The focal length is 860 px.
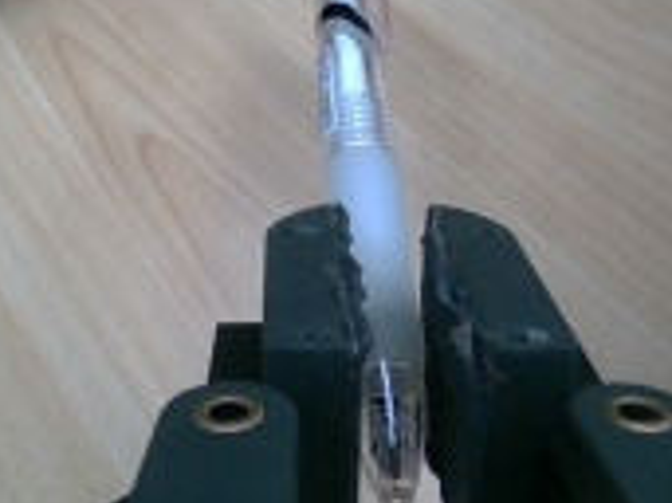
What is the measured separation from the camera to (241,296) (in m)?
0.178

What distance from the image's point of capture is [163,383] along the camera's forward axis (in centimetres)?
16.5

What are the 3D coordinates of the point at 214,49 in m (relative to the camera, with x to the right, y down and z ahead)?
(-0.033, -0.054, 0.226)

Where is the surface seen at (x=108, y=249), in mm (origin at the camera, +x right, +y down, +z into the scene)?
(-50, -1, 185)

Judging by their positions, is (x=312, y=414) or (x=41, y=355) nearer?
(x=312, y=414)

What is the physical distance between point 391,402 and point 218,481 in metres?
0.029

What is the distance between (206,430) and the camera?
67 mm

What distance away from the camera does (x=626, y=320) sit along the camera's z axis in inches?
6.84

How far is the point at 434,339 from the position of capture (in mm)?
88

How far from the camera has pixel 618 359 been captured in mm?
168

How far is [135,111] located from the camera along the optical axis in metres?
0.211

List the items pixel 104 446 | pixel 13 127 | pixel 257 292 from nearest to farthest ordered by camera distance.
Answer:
pixel 104 446
pixel 257 292
pixel 13 127

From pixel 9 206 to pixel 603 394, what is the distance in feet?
0.510

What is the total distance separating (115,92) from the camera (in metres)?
0.216

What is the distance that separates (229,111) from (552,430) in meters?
0.151

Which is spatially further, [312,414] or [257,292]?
[257,292]

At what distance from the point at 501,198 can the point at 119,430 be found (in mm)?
96

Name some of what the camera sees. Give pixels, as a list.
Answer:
- pen [359,111]
